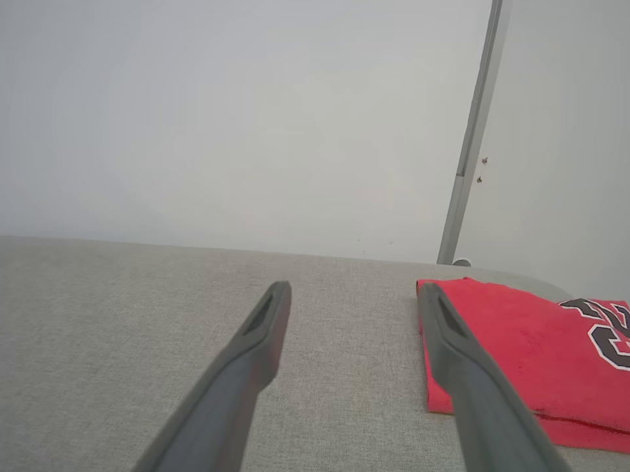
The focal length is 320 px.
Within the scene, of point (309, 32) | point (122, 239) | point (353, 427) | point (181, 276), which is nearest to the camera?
point (353, 427)

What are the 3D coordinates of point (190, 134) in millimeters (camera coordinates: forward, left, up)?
(586, 217, 179)

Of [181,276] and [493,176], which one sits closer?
[181,276]

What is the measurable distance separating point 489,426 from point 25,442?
287 millimetres

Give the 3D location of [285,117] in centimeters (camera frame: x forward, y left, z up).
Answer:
(56.6, 5.1, 20.7)

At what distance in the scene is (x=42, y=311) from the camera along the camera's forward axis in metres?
0.33

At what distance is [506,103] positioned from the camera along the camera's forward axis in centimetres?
57.8

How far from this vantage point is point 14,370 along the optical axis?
263 mm

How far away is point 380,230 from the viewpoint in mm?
637

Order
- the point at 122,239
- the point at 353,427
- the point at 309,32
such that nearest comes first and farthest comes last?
the point at 353,427
the point at 309,32
the point at 122,239

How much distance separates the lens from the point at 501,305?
0.29 m

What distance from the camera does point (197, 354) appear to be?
0.908 ft

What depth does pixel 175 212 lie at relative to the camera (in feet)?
2.12

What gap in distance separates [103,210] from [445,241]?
68.5 cm

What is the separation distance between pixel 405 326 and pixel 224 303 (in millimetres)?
187

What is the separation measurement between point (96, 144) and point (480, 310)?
2.198 feet

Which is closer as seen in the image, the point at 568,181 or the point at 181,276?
the point at 181,276

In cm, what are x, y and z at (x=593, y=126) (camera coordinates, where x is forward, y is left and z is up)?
(57.9, -56.2, 22.4)

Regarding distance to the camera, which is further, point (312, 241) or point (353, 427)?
point (312, 241)

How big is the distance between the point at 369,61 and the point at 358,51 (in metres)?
0.02

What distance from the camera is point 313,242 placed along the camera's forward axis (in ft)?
2.15

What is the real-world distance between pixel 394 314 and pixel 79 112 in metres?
0.62

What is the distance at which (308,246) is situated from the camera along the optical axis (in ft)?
2.16
